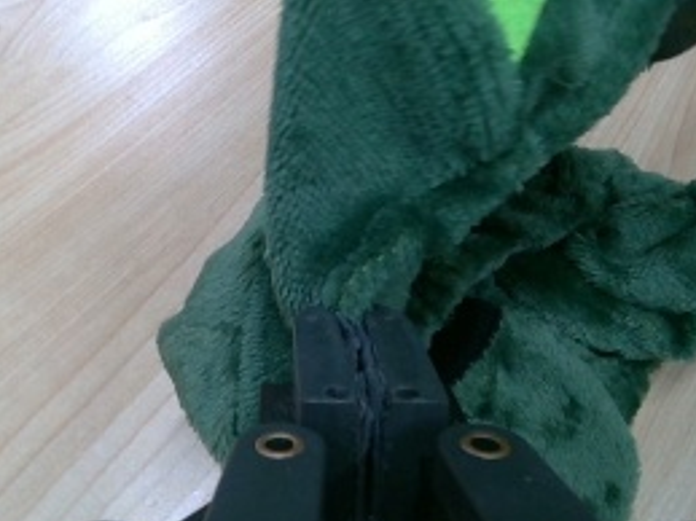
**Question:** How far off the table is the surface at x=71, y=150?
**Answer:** 0.0 centimetres.

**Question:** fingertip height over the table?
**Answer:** 7.1 centimetres.

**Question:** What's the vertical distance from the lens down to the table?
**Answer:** 17.8 centimetres.

